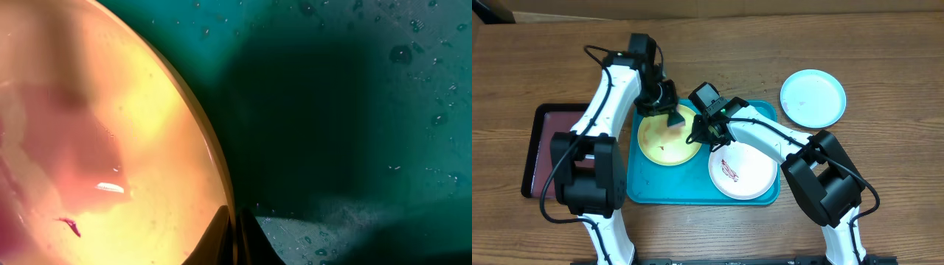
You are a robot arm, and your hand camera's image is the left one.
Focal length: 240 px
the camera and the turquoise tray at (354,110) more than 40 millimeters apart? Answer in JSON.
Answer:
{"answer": true}
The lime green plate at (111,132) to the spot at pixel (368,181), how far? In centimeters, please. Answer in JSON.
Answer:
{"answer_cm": 11.2}
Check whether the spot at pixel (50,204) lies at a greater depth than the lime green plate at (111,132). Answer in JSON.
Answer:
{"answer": true}
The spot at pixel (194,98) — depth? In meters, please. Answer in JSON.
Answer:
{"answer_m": 0.095}
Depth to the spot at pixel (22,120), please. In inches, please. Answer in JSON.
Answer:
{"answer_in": 5.2}
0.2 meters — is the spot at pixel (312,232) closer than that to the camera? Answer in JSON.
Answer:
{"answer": true}
